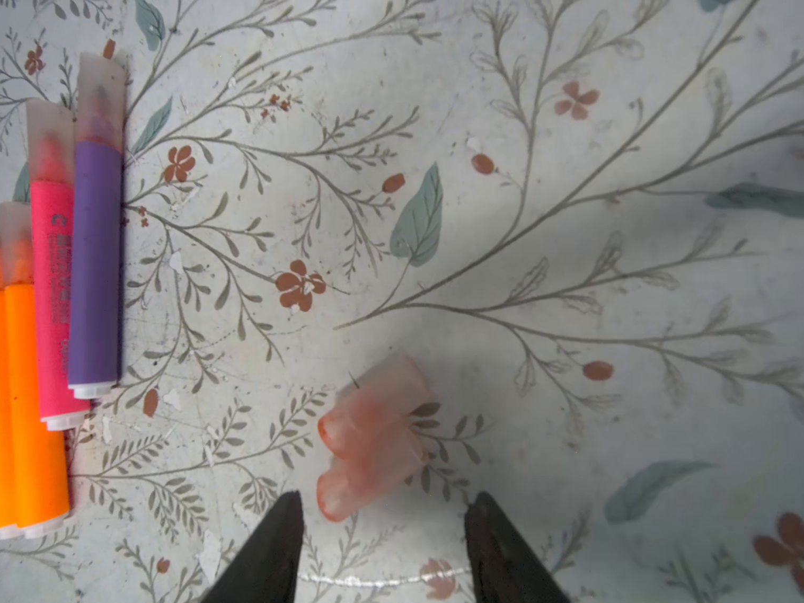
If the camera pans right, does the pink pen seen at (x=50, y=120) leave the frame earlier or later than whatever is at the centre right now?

earlier

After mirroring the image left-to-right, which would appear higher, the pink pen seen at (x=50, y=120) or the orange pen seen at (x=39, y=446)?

the pink pen

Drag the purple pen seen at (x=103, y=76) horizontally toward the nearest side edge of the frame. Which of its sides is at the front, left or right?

left

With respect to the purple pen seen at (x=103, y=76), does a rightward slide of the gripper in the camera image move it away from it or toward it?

away from it

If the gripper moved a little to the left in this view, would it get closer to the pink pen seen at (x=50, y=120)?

yes

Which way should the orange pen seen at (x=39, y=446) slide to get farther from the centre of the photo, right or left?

left

